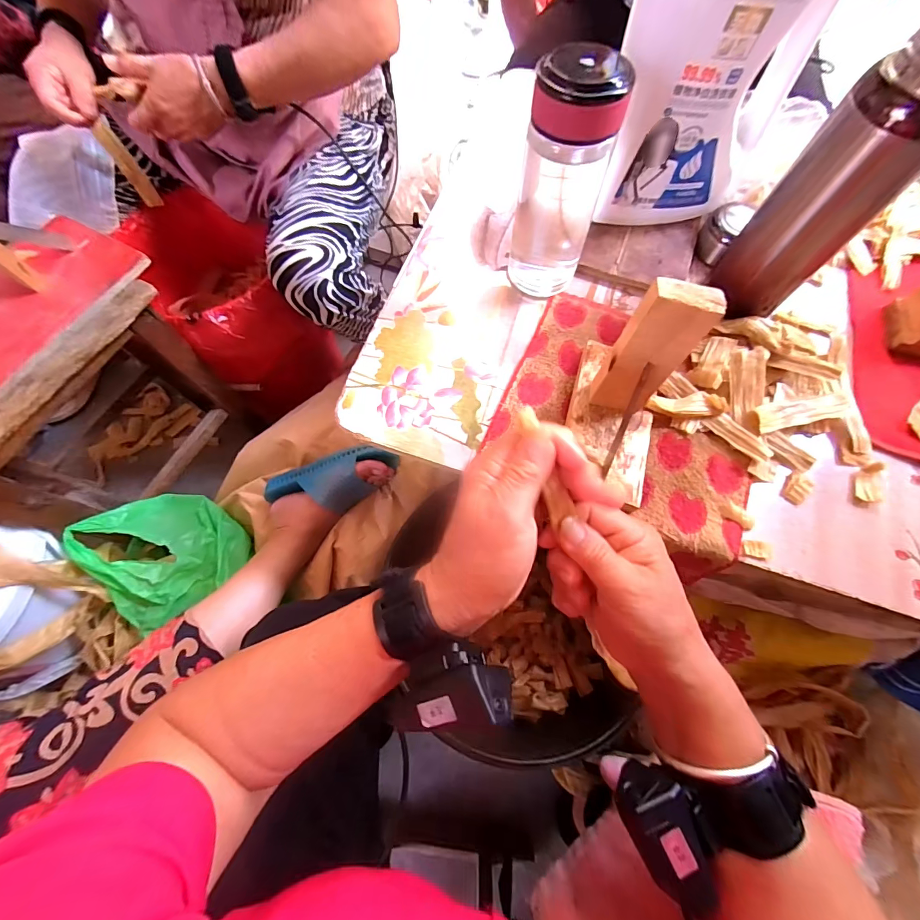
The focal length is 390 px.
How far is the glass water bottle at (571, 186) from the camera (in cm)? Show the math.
Opposite edges: (594, 43), (529, 296)
True span ≈ 22.6 cm
Span in the image = √((594 − 529)² + (296 − 43)²) = 261 px
Depth = focal length × true span / span in the image = 390 × 22.6 / 261 = 33.8 cm
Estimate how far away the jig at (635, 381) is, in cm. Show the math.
Opposite edges: (718, 290), (626, 502)
True span ≈ 17.4 cm
Span in the image = √((718 − 626)² + (502 − 290)²) = 231 px
Depth = focal length × true span / span in the image = 390 × 17.4 / 231 = 29.4 cm
